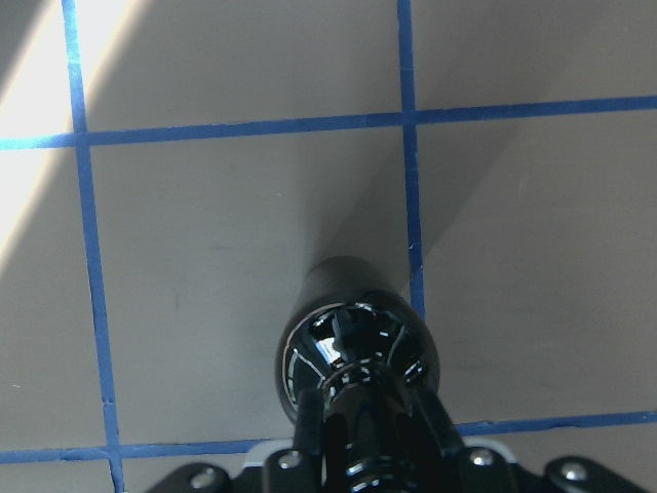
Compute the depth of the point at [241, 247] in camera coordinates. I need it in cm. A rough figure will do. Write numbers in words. Thirty-six centimetres.
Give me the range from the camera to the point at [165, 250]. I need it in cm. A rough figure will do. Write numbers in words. Thirty-five centimetres.
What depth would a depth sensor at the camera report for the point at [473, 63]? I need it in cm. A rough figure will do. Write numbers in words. Thirty-four centimetres.
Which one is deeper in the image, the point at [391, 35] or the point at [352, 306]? The point at [391, 35].
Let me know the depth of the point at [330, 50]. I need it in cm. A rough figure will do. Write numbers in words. Thirty-four centimetres.
